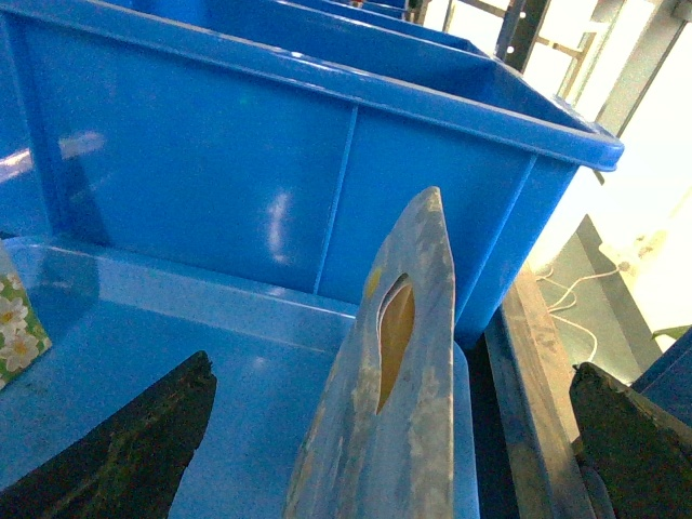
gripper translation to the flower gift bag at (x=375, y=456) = 0.2 inches to the left; 0.2 inches down; 0.8 inches back
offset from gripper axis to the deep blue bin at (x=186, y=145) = 4.3 inches to the left; 0.2 inches up
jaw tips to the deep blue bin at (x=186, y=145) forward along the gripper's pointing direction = 7.1 inches
